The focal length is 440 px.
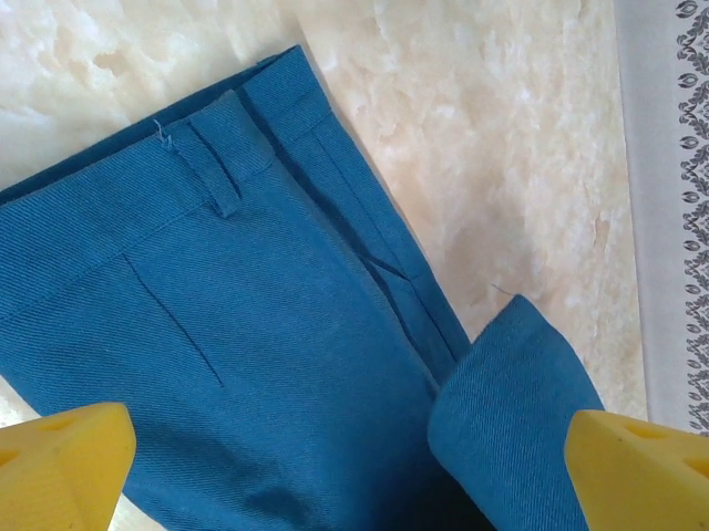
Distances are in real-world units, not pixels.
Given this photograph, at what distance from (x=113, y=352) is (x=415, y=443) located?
22.5 centimetres

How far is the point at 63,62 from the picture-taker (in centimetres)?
19.5

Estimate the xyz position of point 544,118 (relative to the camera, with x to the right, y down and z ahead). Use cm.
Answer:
(16.7, -12.8, 36.7)

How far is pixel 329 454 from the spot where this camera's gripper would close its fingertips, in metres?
0.217

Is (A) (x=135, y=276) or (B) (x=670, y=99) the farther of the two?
(B) (x=670, y=99)

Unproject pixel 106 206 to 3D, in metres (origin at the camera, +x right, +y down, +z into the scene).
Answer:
(-0.108, -0.028, 0.194)

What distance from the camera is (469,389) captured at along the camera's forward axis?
0.227m

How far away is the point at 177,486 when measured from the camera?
23.0cm

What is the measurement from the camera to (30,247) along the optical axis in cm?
18.1

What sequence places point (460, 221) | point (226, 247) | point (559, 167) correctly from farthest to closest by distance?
point (559, 167), point (460, 221), point (226, 247)

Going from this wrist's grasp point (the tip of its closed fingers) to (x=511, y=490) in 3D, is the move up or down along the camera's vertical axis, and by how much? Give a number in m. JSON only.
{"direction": "down", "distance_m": 0.077}

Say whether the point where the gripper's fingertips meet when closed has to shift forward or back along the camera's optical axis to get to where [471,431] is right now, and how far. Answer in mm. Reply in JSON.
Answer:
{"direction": "forward", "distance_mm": 132}

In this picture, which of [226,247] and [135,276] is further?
[226,247]

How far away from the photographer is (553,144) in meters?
0.380

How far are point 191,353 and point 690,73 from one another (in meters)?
0.473

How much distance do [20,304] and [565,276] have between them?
43.5 cm

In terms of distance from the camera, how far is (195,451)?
23.6 cm

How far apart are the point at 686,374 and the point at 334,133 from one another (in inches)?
23.12

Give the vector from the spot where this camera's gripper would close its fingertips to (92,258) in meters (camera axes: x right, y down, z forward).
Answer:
(-0.115, -0.039, 0.100)

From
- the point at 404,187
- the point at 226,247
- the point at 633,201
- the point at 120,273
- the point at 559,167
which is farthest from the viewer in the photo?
the point at 633,201

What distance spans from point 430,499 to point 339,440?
111mm

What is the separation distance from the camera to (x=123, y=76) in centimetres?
20.7

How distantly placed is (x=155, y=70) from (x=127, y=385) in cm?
15.6

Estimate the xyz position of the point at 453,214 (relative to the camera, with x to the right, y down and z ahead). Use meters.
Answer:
(0.082, -0.043, 0.336)

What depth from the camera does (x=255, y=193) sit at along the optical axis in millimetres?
230

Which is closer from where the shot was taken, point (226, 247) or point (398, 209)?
point (226, 247)

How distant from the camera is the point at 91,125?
0.205 m
